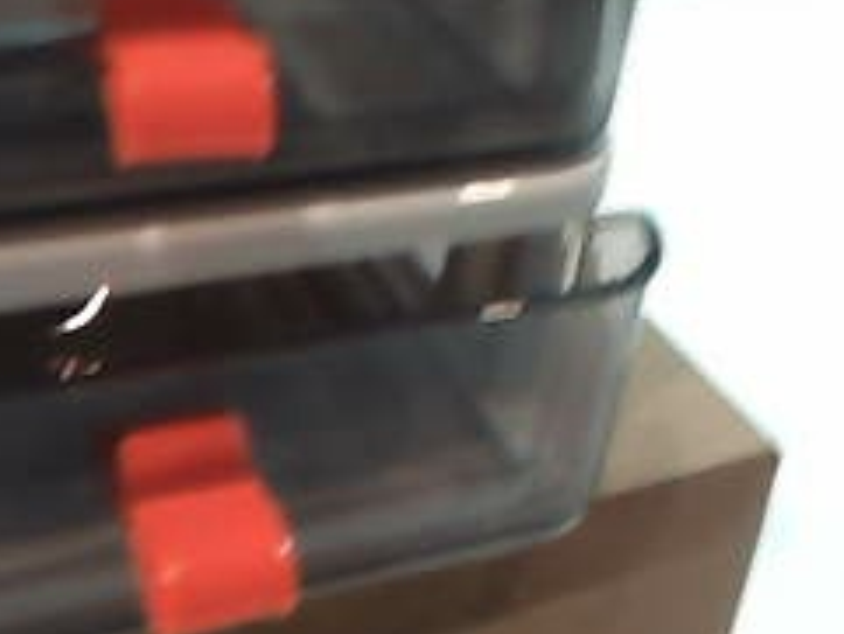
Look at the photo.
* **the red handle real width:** 1.8 centimetres
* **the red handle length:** 2.6 centimetres
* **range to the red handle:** 18.3 centimetres
